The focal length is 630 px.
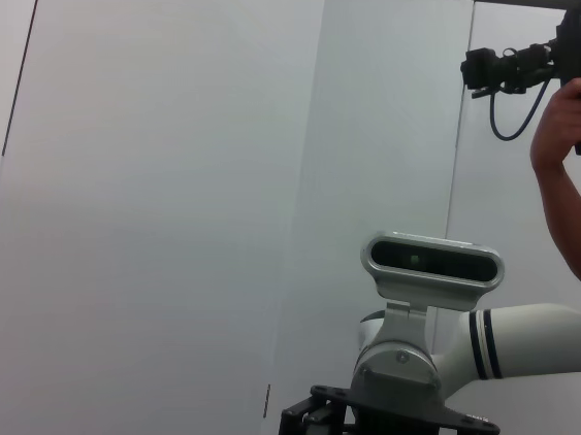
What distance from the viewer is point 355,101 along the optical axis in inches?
57.92

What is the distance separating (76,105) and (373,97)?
806mm

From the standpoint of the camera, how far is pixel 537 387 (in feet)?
4.245

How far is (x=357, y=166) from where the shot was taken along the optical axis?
4.727ft

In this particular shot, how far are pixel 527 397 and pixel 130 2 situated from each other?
1.052 meters

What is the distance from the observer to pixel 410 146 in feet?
4.718

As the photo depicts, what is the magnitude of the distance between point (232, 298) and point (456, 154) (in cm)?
79.5

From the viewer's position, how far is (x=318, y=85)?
1490 millimetres

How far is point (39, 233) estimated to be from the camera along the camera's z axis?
2.591 ft

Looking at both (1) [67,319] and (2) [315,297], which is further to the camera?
(2) [315,297]

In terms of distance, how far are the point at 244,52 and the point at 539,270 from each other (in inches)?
31.81

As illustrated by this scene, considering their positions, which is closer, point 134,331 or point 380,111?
point 134,331

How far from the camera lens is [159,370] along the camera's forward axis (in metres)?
0.781

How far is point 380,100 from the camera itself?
146.4cm

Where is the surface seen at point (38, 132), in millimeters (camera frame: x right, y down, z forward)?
(-324, -110, 814)

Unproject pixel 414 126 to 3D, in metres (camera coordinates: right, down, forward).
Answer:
(0.283, -0.210, 1.445)

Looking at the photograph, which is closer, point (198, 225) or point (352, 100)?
point (198, 225)

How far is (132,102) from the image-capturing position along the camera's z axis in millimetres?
838

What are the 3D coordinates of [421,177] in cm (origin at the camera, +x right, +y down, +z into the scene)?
(29.6, -9.0, 142.5)

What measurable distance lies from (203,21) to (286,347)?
2.465 feet

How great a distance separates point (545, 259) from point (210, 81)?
0.835m
